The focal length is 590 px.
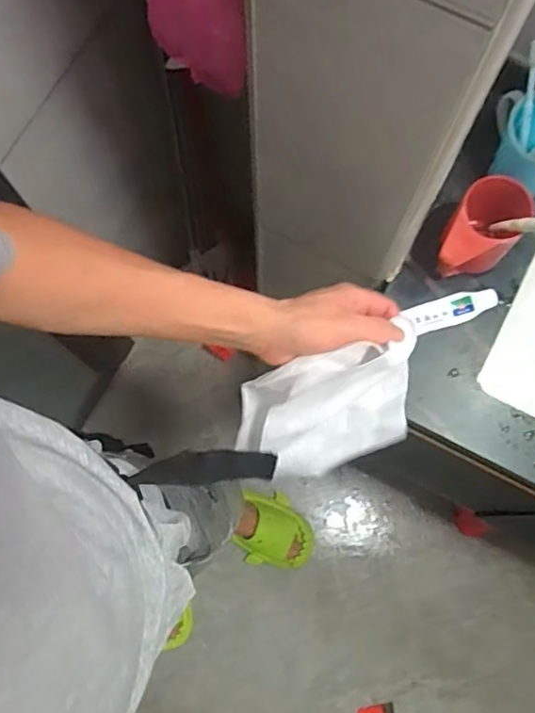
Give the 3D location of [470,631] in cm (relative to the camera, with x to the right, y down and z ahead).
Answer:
(48.0, 65.0, 134.9)

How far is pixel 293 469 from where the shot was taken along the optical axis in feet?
1.929

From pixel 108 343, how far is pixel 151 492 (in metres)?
0.920

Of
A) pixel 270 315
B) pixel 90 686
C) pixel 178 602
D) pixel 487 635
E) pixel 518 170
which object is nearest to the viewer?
pixel 90 686

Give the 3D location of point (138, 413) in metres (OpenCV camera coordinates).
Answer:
(-0.330, 0.147, 1.521)

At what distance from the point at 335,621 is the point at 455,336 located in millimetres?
927

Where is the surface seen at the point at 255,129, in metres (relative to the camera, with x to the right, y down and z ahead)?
(-0.011, -0.221, 0.594)

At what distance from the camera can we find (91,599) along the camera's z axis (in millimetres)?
351

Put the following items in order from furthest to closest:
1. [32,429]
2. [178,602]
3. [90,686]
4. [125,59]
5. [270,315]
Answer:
[125,59], [178,602], [270,315], [32,429], [90,686]

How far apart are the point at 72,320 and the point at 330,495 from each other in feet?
3.586

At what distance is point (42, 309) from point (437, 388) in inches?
18.47

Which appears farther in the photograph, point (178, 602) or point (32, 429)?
point (178, 602)

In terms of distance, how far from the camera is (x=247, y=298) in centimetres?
47.2

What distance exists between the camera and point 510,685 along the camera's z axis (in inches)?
52.14

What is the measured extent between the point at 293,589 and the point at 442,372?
873 mm

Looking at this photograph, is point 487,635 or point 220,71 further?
point 487,635

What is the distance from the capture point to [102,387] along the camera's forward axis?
4.874ft

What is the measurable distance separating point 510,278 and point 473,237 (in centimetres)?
12.4

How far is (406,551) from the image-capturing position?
1.386 meters

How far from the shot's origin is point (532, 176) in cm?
69.7

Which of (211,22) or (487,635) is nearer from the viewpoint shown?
(211,22)

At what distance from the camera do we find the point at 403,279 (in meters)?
0.749

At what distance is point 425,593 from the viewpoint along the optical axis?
136.7 cm
